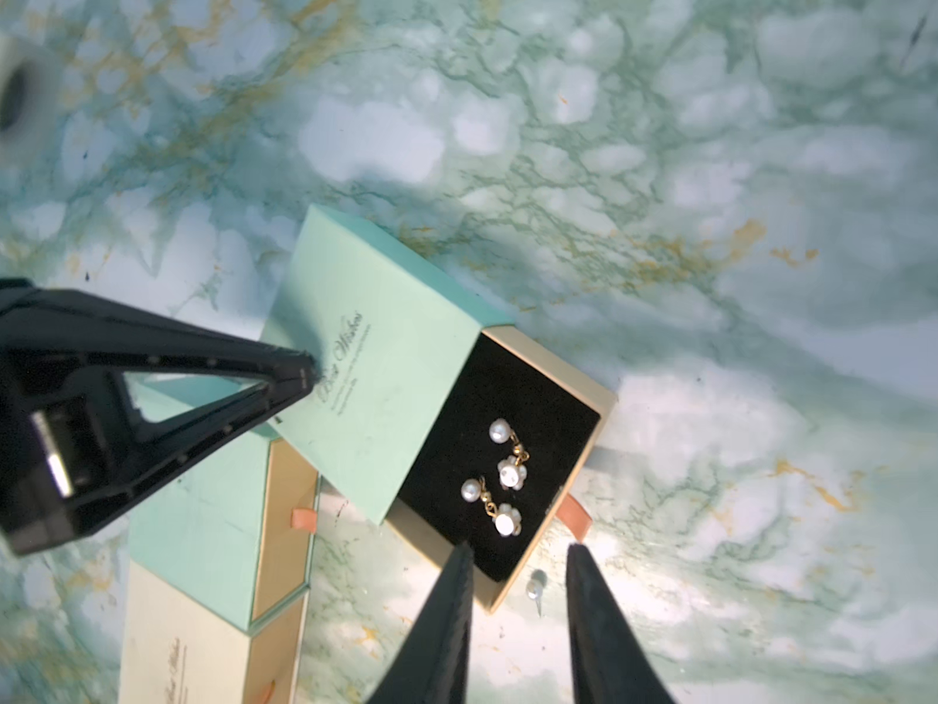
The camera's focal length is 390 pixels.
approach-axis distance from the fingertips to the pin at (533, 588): 4.7 centimeters
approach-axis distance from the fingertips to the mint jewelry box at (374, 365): 7.2 centimeters
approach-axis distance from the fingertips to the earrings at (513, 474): 4.9 centimeters
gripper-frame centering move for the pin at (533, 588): right 1.0 centimeters, down 7.7 centimeters
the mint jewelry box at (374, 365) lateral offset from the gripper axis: left 5.4 centimeters
